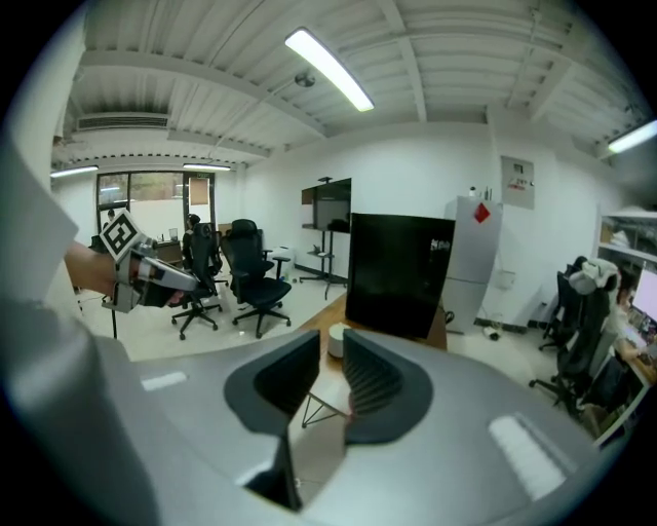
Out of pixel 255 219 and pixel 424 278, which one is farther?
pixel 255 219

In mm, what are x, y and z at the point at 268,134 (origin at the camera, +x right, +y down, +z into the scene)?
(-1261, -2508, 2497)

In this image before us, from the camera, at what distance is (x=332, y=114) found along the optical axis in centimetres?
191.9

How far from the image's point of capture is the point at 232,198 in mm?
4351

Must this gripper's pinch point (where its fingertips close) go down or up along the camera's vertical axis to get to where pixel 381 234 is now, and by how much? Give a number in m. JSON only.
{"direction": "up", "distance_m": 0.138}

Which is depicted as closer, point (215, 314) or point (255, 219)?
point (215, 314)

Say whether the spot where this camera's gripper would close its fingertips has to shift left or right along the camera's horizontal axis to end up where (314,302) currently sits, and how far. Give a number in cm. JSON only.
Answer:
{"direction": "left", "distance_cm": 22.4}

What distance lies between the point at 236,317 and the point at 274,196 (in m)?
2.917

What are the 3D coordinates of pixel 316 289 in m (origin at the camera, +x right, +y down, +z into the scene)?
(-0.235, 0.524, 2.539)

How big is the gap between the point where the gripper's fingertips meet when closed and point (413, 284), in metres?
0.509

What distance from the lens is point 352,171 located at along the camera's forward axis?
2.312 m

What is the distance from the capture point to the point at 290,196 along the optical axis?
3176mm

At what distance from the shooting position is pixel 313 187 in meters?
2.303

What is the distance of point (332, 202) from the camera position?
205.3cm

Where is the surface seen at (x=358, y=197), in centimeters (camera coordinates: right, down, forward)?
(45.0, -96.7, 235.9)

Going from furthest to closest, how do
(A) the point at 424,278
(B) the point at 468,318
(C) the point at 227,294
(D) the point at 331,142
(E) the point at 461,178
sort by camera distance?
(D) the point at 331,142
(C) the point at 227,294
(E) the point at 461,178
(B) the point at 468,318
(A) the point at 424,278

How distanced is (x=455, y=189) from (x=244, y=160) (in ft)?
16.923

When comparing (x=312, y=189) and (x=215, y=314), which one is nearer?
(x=215, y=314)

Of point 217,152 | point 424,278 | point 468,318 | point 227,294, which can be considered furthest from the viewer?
point 217,152

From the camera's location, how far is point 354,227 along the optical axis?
59.5 centimetres

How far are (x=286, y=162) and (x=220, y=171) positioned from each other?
2.759 m

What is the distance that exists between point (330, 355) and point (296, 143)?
3.733m

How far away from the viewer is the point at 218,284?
7.970 ft

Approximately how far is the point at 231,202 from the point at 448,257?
5643 millimetres

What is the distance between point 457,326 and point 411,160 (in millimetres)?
2207

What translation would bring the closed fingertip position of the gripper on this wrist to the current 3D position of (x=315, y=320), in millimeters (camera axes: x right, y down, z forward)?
(-63, 237, 581)

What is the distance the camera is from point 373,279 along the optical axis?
59.6 cm
